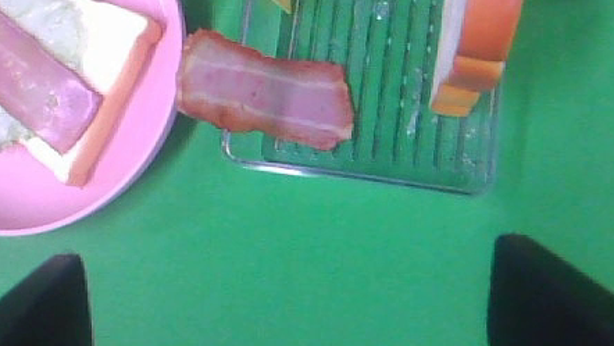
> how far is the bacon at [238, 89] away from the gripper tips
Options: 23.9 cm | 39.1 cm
23.9 cm
